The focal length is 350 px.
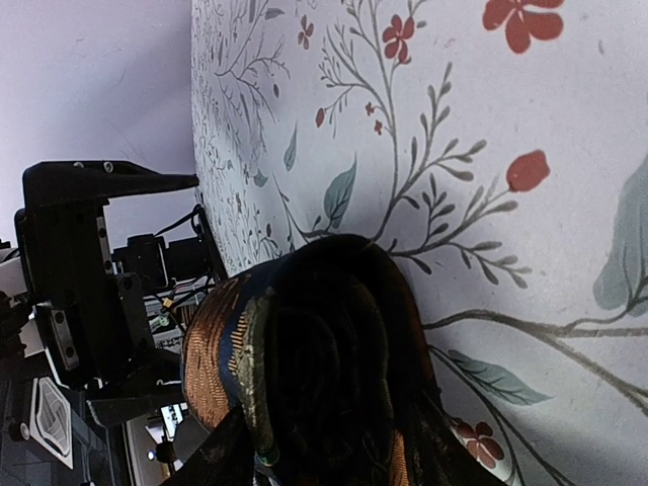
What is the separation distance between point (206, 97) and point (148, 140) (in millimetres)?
280

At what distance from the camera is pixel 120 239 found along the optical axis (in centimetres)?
64.6

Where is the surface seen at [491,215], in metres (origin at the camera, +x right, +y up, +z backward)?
(0.032, 0.005, -0.062)

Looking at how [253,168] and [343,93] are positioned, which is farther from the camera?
[253,168]

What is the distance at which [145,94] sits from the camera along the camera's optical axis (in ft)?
1.731

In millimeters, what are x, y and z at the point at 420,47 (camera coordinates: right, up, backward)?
(22, 44, -68)

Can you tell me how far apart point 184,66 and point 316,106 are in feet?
1.794

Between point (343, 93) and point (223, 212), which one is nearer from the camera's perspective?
point (343, 93)

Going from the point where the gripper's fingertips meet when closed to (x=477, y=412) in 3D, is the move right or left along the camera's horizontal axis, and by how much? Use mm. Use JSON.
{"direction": "right", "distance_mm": 36}

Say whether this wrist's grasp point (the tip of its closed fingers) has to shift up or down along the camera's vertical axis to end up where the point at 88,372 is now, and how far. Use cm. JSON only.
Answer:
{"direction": "down", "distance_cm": 2.2}

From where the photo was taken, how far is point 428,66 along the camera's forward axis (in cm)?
6.8

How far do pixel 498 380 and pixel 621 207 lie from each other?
4.5 cm

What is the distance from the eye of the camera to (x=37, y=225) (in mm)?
125

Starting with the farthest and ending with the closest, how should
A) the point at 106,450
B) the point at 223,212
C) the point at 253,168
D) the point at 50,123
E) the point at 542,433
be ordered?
the point at 106,450 → the point at 50,123 → the point at 223,212 → the point at 253,168 → the point at 542,433

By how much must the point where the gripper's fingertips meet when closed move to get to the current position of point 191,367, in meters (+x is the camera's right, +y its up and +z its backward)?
(-0.043, 0.013, -0.005)

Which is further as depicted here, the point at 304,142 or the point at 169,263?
the point at 169,263

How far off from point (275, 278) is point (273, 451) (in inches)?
1.66

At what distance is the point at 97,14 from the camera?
409 mm

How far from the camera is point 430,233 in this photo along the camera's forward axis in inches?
3.14

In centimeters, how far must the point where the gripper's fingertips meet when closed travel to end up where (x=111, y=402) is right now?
12.0

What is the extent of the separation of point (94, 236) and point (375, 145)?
0.165 meters

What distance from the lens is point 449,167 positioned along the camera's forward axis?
70 mm

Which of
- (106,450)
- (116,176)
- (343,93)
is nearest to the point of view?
(343,93)

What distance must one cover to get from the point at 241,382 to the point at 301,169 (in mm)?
95

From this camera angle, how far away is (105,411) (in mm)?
136

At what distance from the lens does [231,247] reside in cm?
35.1

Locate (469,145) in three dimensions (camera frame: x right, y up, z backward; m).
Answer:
(0.029, 0.019, -0.064)
